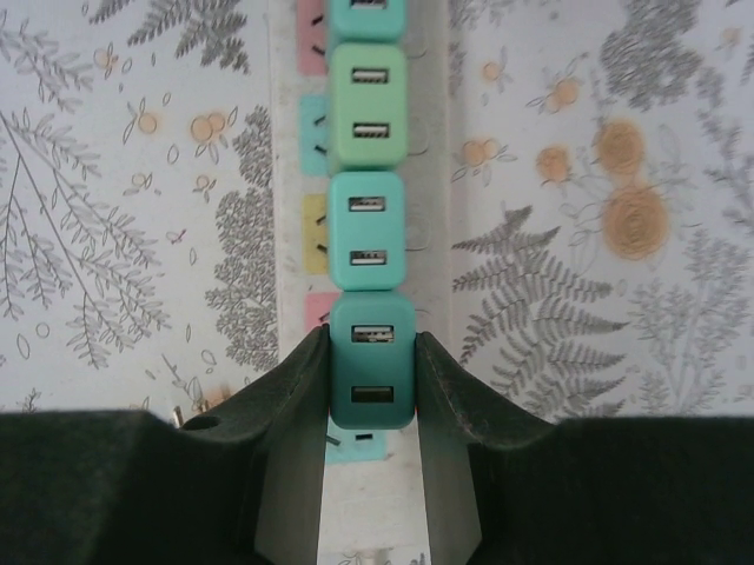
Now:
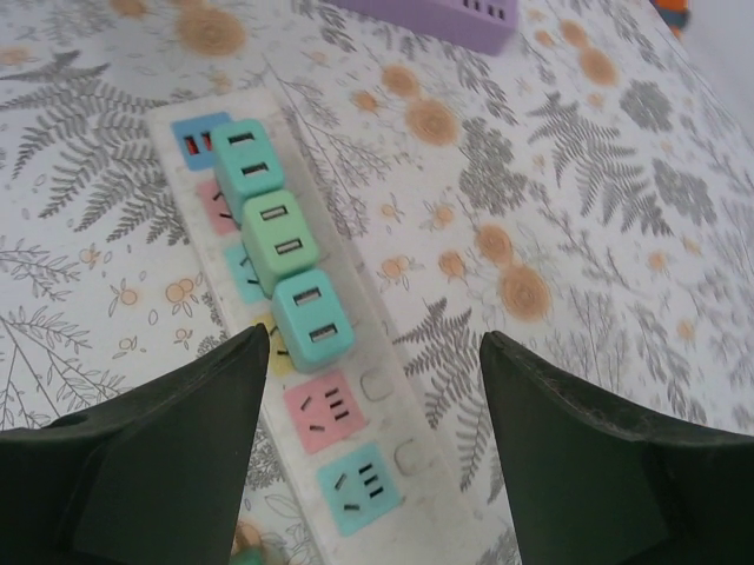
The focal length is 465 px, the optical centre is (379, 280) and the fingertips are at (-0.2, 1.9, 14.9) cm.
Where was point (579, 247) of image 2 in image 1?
[733, 178]
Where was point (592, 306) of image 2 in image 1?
[717, 260]
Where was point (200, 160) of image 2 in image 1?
out of view
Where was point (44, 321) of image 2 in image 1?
[50, 133]
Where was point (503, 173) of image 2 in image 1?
[671, 47]
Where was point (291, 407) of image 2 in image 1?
[309, 312]
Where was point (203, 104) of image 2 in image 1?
out of view
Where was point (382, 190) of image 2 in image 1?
[494, 40]
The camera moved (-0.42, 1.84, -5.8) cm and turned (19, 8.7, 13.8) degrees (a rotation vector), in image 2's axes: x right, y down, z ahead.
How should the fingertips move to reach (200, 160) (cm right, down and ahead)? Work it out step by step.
In image 1: out of view, so can't triangulate
Depth by eye ≈ 26.4 cm
Right of the camera = (x - centre x) · depth / focal length = (200 - 379) · 26.4 / 465 = -10.2 cm
Down from the camera = (y - centre y) · depth / focal length = (160 - 280) · 26.4 / 465 = -6.8 cm
From the fingertips = (right, down, depth) - fingertips = (-10.2, -6.8, 26.4) - (-0.2, 1.9, 14.9) = (-10.0, -8.7, 11.5) cm
Between the fingers? no
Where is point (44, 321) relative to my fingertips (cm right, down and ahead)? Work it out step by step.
In image 1: (50, 133)
Lens distortion: small
Without the rotation = (50, 133) rotated by (-19, -8.7, -13.8) degrees = (-71, 382)
Parallax in x = -71 - 44 = -115 px
Pixels from centre = -71 - 379 = -450 px
Depth = (focal length · move right - pixels from centre · move ahead) / parallax = (465 · (-0.42) - (-450) · (-5.8)) / (-115) = (-195.3 - 2610) / (-115) = -2805.3 / (-115) = 24.4 cm
Right of the camera ≈ -17.9 cm
Down from the camera ≈ 2.2 cm
From the fingertips = (right, down, depth) - fingertips = (-17.9, 2.2, 24.4) - (-0.2, 1.9, 14.9) = (-17.7, 0.3, 9.5) cm
Between the fingers? no
